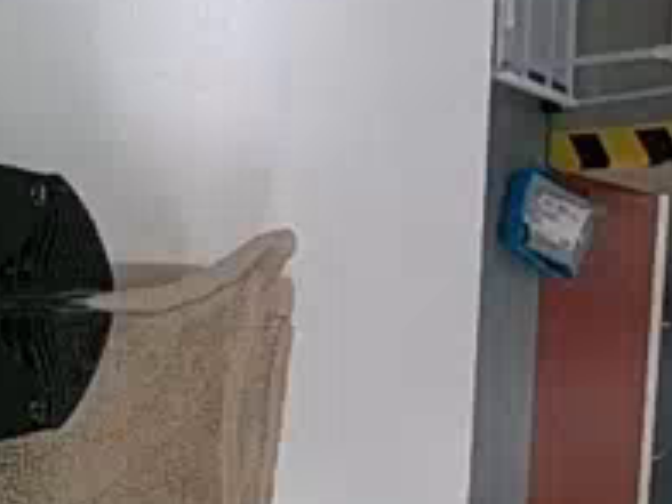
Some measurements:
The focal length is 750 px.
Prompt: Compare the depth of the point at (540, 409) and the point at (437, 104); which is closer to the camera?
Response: The point at (437, 104).

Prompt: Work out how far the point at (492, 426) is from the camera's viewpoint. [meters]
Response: Roughly 1.95 meters.

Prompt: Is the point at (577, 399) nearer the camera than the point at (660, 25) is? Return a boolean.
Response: False

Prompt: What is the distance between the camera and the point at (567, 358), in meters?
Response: Roughly 2.26 meters.

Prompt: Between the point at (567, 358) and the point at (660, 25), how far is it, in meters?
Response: Roughly 0.98 meters.

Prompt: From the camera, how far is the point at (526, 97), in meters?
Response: Roughly 2.00 meters.

